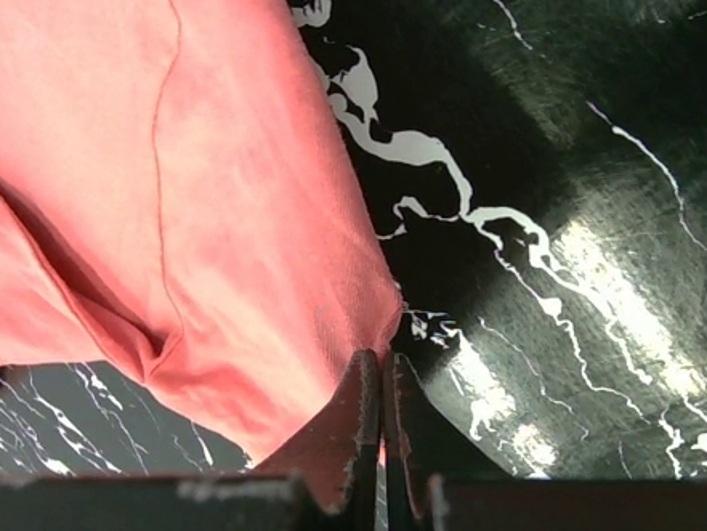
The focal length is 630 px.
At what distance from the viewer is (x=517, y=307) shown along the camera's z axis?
21.5cm

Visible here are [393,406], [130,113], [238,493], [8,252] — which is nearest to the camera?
[238,493]

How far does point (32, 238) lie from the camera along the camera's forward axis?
0.337 metres

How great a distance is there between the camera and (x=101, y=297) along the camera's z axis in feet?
1.067

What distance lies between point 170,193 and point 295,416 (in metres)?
0.111

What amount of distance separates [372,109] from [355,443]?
0.477 feet

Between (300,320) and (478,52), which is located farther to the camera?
(300,320)

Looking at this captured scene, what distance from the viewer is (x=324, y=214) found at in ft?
0.681

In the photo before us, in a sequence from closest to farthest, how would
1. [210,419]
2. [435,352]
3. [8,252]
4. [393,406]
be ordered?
[393,406], [435,352], [210,419], [8,252]

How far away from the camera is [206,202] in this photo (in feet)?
0.857

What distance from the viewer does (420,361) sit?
247mm

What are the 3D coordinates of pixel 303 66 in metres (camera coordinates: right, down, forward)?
(-0.015, -0.062, 0.200)

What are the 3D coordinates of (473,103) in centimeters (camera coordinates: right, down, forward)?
(3.7, -5.0, 19.4)

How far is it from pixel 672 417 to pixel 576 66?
0.119 meters

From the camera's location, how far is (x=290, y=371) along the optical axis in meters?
0.263

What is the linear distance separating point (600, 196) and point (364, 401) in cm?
11.3

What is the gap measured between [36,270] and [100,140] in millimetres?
90

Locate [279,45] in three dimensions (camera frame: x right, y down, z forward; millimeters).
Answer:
(-23, -68, 199)

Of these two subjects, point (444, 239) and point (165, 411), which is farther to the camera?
point (165, 411)

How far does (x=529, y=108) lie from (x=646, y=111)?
0.033 metres

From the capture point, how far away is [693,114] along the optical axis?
0.164 meters

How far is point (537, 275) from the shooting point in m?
0.206

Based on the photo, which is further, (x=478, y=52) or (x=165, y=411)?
(x=165, y=411)
